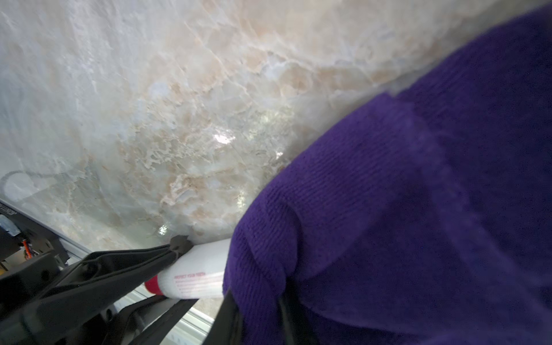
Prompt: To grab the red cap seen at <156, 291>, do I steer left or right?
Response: Left

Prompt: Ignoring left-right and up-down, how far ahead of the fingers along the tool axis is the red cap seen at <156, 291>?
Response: 31 millimeters

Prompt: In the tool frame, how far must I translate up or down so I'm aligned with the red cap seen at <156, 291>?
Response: 54 millimeters down

